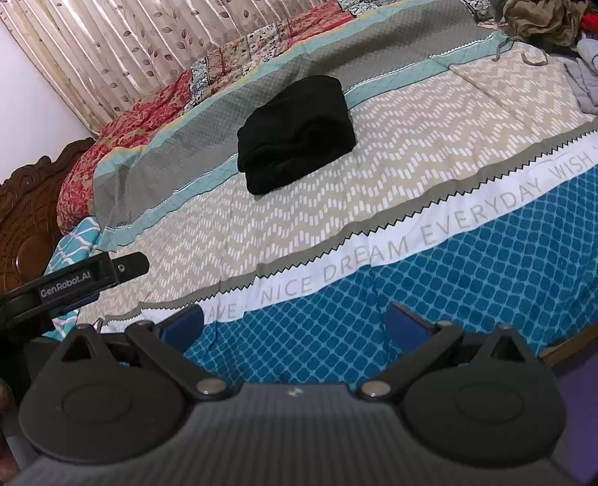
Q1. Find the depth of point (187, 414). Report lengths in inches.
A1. Depth: 1.8 inches.

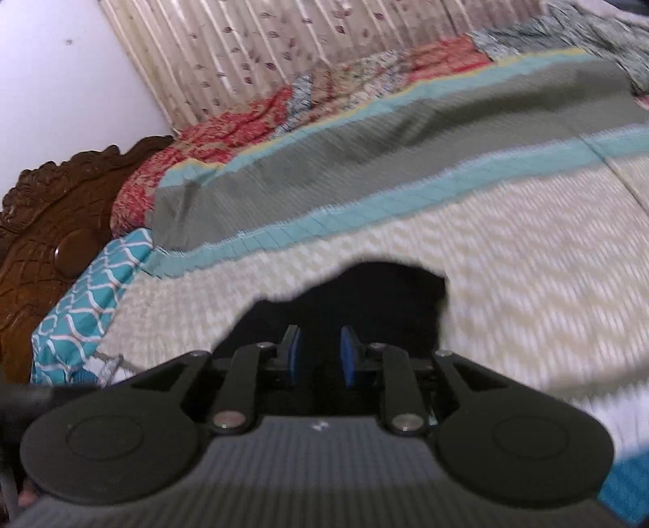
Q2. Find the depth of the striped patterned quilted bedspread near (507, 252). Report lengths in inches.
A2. Depth: 9.7 inches.

